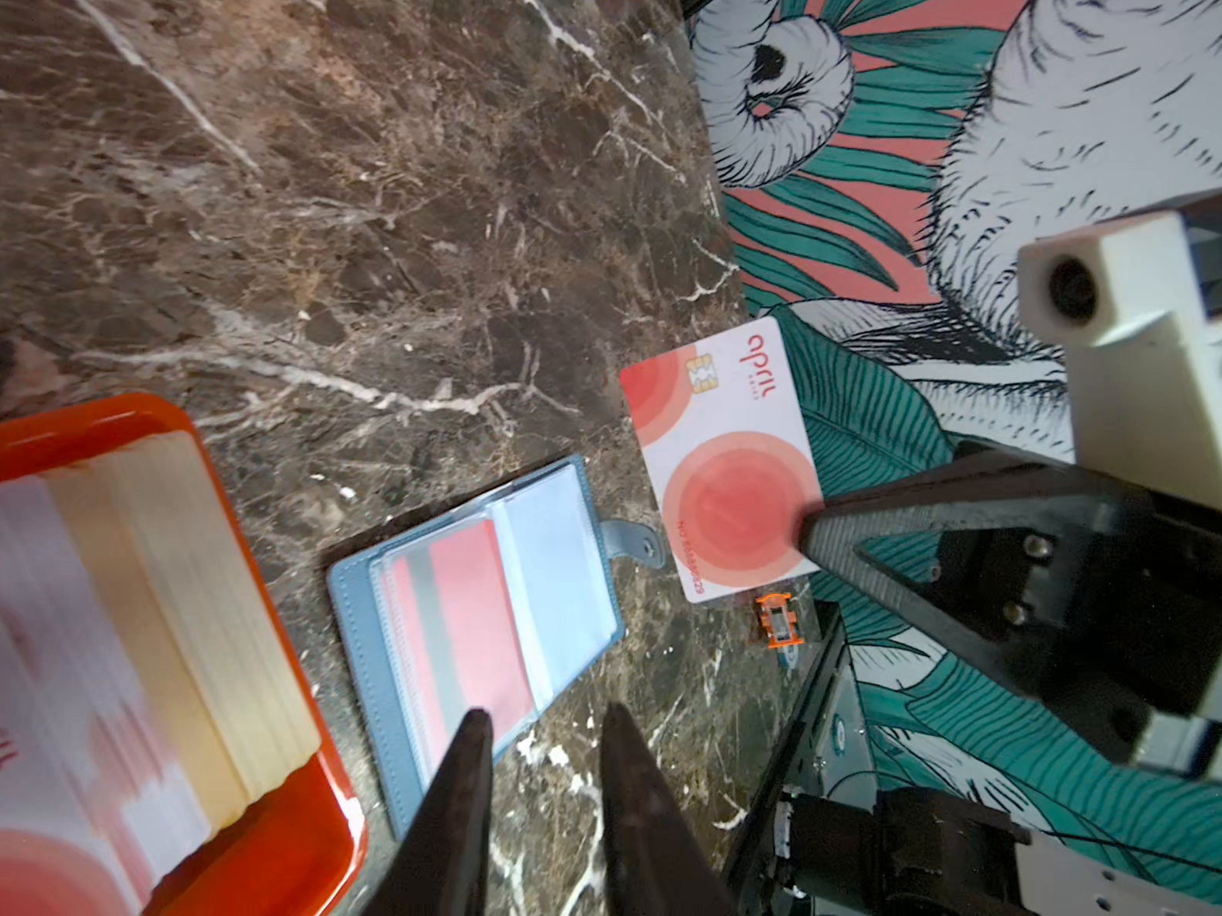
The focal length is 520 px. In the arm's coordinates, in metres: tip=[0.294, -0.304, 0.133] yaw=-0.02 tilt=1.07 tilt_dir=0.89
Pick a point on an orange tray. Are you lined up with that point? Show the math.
Orange tray: pixel (280, 865)
Where the gripper would land, going straight down: (323, 692)
Gap right in the image ≈ 0.001 m
Gap up in the image ≈ -0.042 m
Image right, in the arm's axes = (cos(yaw), sin(yaw)) = (cos(-0.02), sin(-0.02)) = (1.000, -0.020)
Image up, in the arm's axes = (-sin(yaw), cos(yaw)) = (0.020, 1.000)
Move = gap right * image right + gap up * image up = 0.001 * (1.000, -0.020) + (-0.042) * (0.020, 1.000) = (0.000, -0.042) m
Target = tip + move = (0.294, -0.304) + (0.000, -0.042) = (0.294, -0.346) m
Distance to move = sqrt(0.000^2 + (-0.042)^2) = 0.042 m
Lined up (within 0.02 m)? 0.042 >= 0.02, so no
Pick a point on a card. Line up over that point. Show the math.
Card: pixel (714, 406)
Where the gripper would land, going straight down: (323, 692)
Gap right in the image ≈ 0.088 m
Gap up in the image ≈ 0.083 m
Image right, in the arm's axes = (cos(yaw), sin(yaw)) = (cos(-0.02), sin(-0.02)) = (1.000, -0.020)
Image up, in the arm's axes = (-sin(yaw), cos(yaw)) = (0.020, 1.000)
Move = gap right * image right + gap up * image up = 0.088 * (1.000, -0.020) + 0.083 * (0.020, 1.000) = (0.090, 0.081) m
Target = tip + move = (0.294, -0.304) + (0.090, 0.081) = (0.384, -0.223) m
Distance to move = sqrt(0.090^2 + 0.081^2) = 0.121 m
Already lined up (within 0.02 m)? 0.121 >= 0.02, so no
